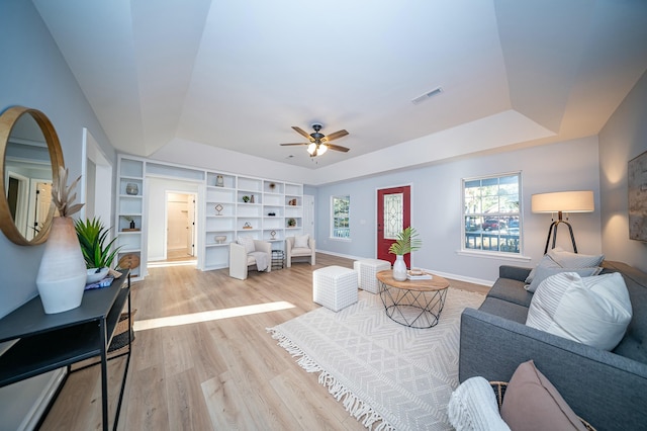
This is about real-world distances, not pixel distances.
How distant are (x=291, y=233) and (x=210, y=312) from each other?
376 cm

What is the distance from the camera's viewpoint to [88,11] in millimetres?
1227

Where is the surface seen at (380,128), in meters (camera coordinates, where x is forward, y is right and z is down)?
(3.69, 1.02, -1.55)

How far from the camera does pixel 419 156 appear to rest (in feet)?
13.7

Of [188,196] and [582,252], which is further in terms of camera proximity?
[188,196]

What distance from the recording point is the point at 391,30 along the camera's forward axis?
177cm

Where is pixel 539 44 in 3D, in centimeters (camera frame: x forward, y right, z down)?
(170, 178, -141)

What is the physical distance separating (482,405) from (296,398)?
3.72 feet

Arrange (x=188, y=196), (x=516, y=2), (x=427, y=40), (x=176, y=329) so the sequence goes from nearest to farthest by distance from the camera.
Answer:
(x=516, y=2)
(x=427, y=40)
(x=176, y=329)
(x=188, y=196)

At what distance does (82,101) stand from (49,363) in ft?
7.53

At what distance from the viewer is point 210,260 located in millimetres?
4891

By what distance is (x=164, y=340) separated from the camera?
6.65 ft

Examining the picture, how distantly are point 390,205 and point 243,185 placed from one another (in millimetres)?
3923

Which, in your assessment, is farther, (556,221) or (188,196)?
(188,196)

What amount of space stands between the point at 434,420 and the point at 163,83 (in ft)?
11.6

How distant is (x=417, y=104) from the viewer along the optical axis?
2.89 m

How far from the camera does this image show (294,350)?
187cm

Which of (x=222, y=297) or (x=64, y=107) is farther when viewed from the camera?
(x=222, y=297)

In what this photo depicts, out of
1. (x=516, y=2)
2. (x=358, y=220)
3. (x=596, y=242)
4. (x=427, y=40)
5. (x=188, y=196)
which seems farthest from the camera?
(x=188, y=196)

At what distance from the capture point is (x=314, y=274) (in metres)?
2.91

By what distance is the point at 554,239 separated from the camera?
290 cm

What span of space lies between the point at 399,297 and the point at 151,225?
666 cm

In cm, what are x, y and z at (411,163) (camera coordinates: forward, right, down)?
(430, 185, -109)
